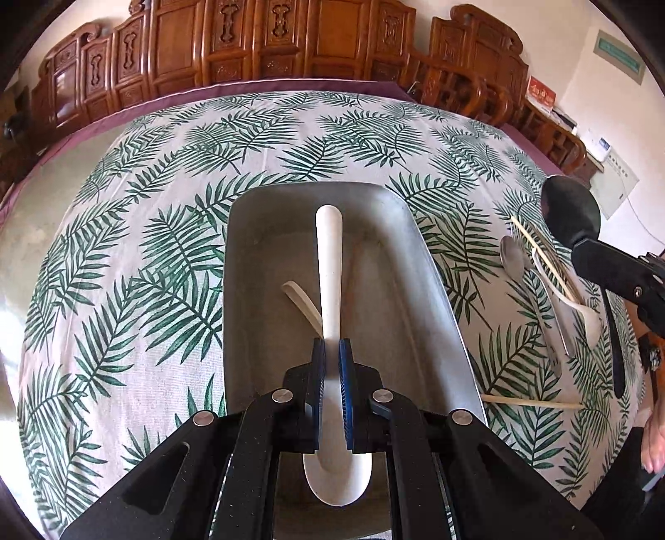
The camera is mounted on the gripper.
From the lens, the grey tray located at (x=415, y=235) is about 0.161 meters away.
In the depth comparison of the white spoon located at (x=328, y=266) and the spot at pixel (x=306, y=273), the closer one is the white spoon located at (x=328, y=266).
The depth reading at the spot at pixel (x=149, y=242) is 0.188 meters.
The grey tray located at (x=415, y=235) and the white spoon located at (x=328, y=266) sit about 0.067 meters from each other.
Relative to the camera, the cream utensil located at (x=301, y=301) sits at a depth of 0.174 meters.
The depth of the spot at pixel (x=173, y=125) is 0.316 meters.
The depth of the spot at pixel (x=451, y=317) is 0.129 meters.
